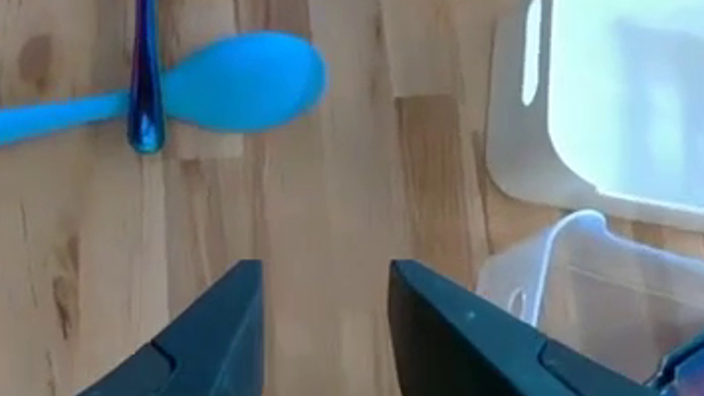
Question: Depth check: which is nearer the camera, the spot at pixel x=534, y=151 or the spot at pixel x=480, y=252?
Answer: spot at pixel x=534, y=151

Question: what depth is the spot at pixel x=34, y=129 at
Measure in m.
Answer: 0.311

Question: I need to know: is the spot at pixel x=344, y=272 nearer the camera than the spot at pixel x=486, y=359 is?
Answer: No.

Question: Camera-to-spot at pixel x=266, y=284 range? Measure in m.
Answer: 0.336

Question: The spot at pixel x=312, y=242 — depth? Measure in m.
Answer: 0.346

